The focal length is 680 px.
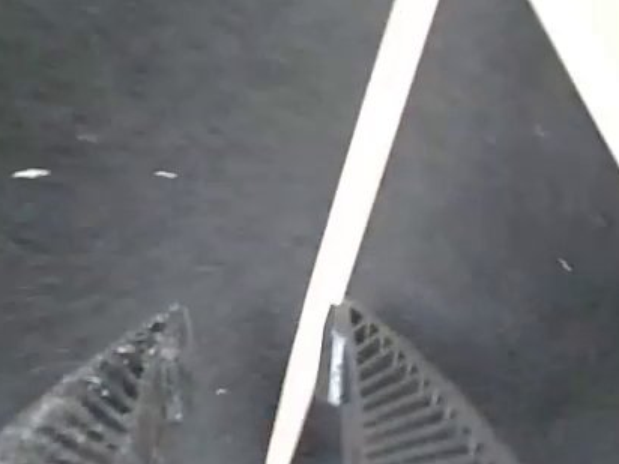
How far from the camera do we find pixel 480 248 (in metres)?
0.15

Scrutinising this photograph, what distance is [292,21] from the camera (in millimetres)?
141

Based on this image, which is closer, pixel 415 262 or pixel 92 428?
pixel 92 428

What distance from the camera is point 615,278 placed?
15.9 centimetres

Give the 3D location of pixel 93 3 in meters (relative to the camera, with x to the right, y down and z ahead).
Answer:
(-0.044, -0.046, 0.135)

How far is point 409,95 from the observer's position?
0.15 metres

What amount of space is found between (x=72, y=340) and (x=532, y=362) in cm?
10.2

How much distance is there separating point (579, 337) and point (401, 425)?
74 mm

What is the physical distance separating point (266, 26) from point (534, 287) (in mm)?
81

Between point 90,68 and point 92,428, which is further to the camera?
point 90,68

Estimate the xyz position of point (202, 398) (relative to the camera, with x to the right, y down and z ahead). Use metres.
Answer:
(-0.024, 0.037, 0.149)

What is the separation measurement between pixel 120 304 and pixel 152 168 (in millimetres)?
30

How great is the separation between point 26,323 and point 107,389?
0.155 feet

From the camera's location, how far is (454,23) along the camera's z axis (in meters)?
0.15

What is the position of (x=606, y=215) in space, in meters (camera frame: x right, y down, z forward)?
(0.065, -0.004, 0.157)

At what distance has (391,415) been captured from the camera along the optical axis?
10.4cm

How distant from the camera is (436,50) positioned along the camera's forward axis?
0.15 meters

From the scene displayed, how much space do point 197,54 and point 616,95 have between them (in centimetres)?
8.4

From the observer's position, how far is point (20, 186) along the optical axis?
0.14 m

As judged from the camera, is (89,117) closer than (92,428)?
No

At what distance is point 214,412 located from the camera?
14.9 cm
